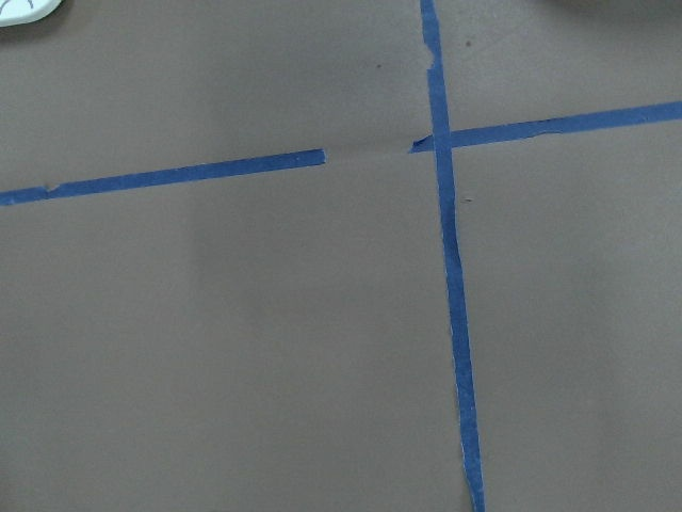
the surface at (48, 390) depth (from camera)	32.6cm
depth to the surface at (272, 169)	31.2cm
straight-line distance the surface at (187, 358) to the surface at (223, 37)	21.0cm
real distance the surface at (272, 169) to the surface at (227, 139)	3.7cm
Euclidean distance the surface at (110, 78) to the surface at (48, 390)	21.4cm
